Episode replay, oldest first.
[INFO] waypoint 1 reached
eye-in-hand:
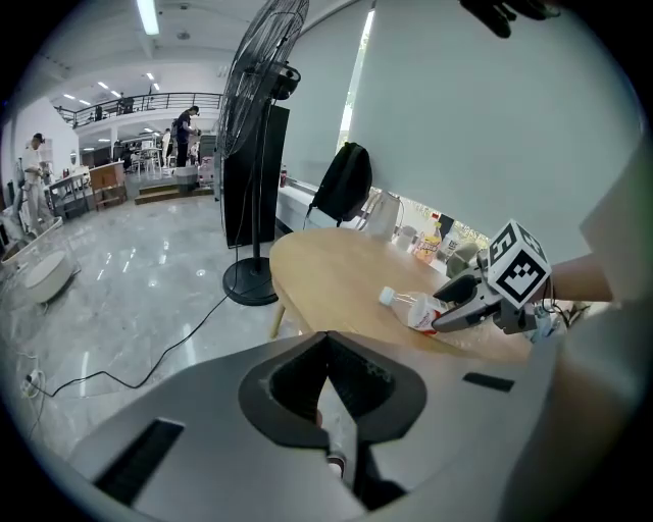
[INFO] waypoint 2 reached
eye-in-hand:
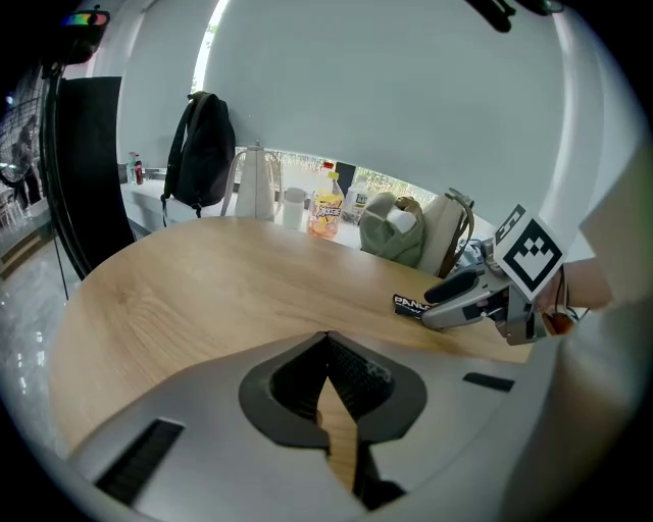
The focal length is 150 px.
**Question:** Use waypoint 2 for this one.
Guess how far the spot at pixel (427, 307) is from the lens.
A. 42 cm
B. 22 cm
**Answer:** B

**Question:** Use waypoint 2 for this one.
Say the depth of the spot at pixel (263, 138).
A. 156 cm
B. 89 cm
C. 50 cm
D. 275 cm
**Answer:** C

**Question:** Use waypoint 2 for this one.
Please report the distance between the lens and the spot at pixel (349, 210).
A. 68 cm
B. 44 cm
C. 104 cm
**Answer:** B

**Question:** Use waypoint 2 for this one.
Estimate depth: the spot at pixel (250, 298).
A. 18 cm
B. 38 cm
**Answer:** A

